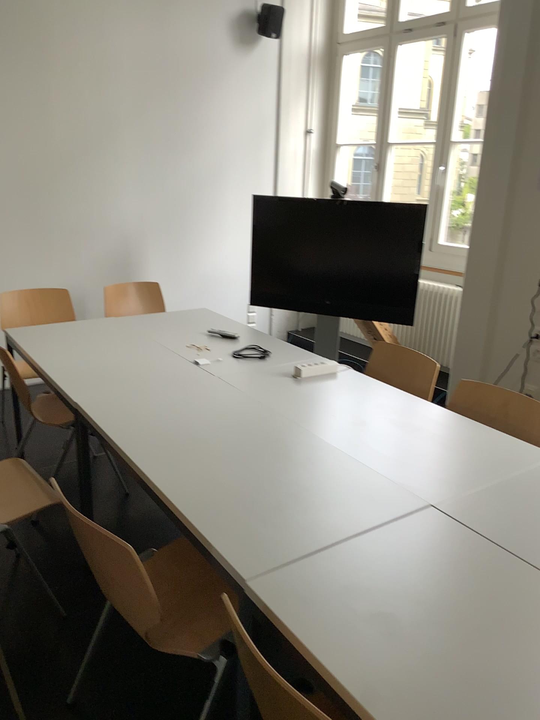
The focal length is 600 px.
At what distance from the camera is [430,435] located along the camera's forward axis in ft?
6.78

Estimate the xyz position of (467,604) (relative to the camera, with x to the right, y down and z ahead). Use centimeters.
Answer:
(41, 53, 125)

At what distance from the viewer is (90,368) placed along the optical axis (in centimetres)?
257

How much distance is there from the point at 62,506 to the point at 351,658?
117 centimetres

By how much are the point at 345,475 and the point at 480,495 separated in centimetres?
38

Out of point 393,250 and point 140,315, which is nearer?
point 140,315

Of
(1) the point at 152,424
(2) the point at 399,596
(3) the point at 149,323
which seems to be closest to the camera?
(2) the point at 399,596

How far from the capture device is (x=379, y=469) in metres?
1.81

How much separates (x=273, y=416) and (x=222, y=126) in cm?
334

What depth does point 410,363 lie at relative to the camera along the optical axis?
8.96ft

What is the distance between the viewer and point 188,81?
14.9 ft

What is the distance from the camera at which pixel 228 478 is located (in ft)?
5.64

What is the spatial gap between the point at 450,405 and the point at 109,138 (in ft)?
10.5

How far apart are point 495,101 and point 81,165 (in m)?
2.75

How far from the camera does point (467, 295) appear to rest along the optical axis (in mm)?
3678

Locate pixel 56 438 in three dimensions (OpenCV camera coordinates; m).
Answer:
(-1.13, 0.46, 3.18)

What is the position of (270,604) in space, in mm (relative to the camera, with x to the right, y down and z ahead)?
(2, 517, 1227)

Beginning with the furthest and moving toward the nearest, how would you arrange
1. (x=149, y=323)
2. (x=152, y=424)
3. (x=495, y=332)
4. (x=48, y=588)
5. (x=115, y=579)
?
(x=495, y=332), (x=149, y=323), (x=48, y=588), (x=152, y=424), (x=115, y=579)

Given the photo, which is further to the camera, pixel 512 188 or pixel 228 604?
pixel 512 188

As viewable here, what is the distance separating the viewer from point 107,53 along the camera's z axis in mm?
4164

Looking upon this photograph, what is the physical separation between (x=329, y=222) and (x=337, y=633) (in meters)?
3.51

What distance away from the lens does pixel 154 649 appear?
1751 mm

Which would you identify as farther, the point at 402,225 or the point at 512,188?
the point at 402,225
